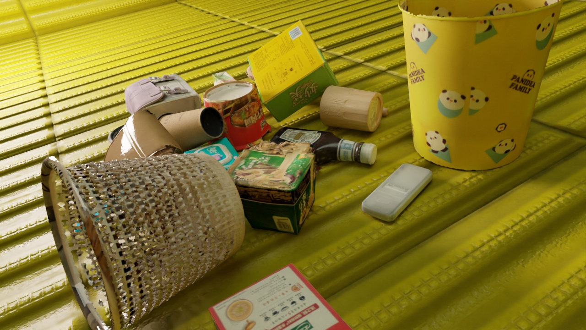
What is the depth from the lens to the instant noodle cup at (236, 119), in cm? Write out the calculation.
Edge pixels: (211, 87), (251, 146)
True size across the line of sight ≈ 14.9 cm
Apparent size = √((251 − 211)² + (146 − 87)²) = 71 px
Focal length ≈ 420 px
Depth = focal length × true size ÷ apparent size = 420 × 14.9 ÷ 71 = 88.1 cm
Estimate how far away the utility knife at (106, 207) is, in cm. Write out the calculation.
Edge pixels: (77, 190), (147, 190)
True size across the line of sight ≈ 11.0 cm
Apparent size = 147 − 77 = 70 px
Depth = focal length × true size ÷ apparent size = 420 × 11.0 ÷ 70 = 66.0 cm
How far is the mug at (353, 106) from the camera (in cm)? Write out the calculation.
Edge pixels: (319, 103), (388, 113)
True size across the line of sight ≈ 14.2 cm
Apparent size = √((388 − 319)² + (113 − 103)²) = 70 px
Depth = focal length × true size ÷ apparent size = 420 × 14.2 ÷ 70 = 85.2 cm
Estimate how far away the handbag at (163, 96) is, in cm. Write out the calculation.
Edge pixels: (126, 108), (197, 93)
True size across the line of sight ≈ 16.6 cm
Apparent size = √((197 − 126)² + (108 − 93)²) = 73 px
Depth = focal length × true size ÷ apparent size = 420 × 16.6 ÷ 73 = 95.5 cm
